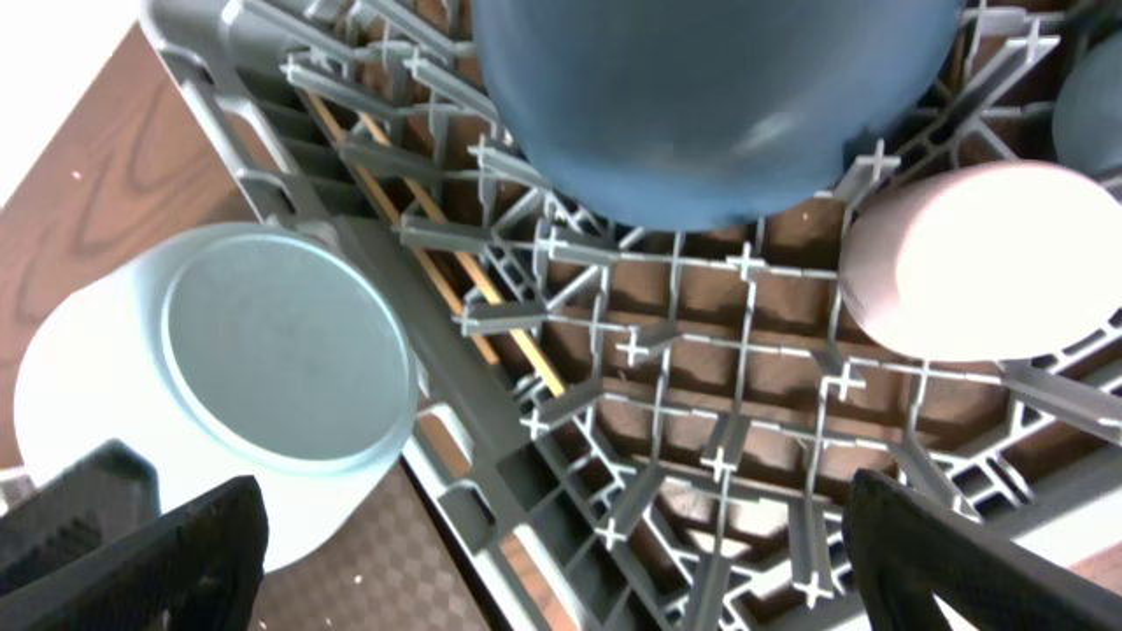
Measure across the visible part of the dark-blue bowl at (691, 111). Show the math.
Physical size ~ 15.0 cm
Edge pixels: (502, 115), (898, 115)
Apparent size = 898 - 502 = 396 px
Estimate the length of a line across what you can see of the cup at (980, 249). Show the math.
Physical size ~ 5.7 cm
Edge pixels: (980, 165), (980, 360)
Apparent size = 360 - 165 = 195 px
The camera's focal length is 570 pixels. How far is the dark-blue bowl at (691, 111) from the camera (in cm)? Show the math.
Distance = focal length * physical size / apparent size = 570 * 15.0 / 396 = 21.6 cm
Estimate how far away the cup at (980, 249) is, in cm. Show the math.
Distance = focal length * physical size / apparent size = 570 * 5.7 / 195 = 16.7 cm
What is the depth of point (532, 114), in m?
0.230
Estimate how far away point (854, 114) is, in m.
0.196
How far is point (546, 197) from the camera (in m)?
0.311
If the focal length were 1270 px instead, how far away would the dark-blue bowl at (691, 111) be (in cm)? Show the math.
Distance = focal length * physical size / apparent size = 1270 * 15.0 / 396 = 48.1 cm
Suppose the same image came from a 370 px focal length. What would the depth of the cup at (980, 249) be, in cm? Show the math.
Distance = focal length * physical size / apparent size = 370 * 5.7 / 195 = 10.8 cm
